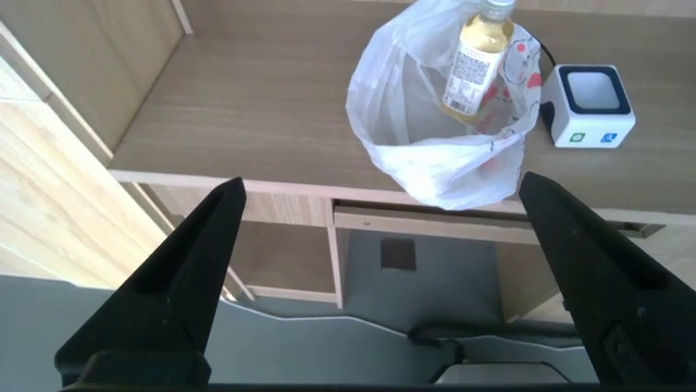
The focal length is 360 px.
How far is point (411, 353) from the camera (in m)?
1.040
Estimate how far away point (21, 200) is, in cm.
63.6
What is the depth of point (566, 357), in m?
1.027
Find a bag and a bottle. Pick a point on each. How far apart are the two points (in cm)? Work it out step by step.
Bag: pixel (450, 159), depth ≈ 42.1 cm
Bottle: pixel (489, 27), depth ≈ 43.6 cm
Difference across the image ≈ 17.2 cm
Depth difference = 43.6 - 42.1 = 1.5 cm
Total distance = √(difference across the image² + depth difference²) = √(17.2² + 1.5²) = 17.3 cm
